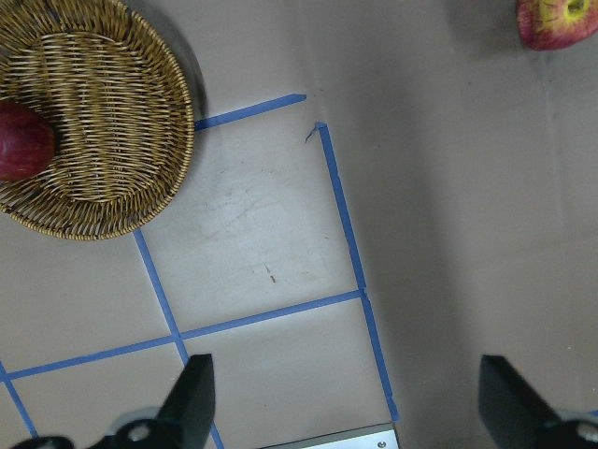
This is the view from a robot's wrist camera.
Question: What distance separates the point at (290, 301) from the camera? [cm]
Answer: 51.9cm

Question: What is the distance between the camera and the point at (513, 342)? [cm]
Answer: 53.2cm

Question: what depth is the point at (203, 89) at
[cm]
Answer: 45.8cm

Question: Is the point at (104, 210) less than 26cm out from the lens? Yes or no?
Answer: no

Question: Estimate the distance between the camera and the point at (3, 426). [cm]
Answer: 56.7cm

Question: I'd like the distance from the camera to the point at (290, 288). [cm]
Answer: 51.5cm

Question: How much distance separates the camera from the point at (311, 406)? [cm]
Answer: 55.7cm

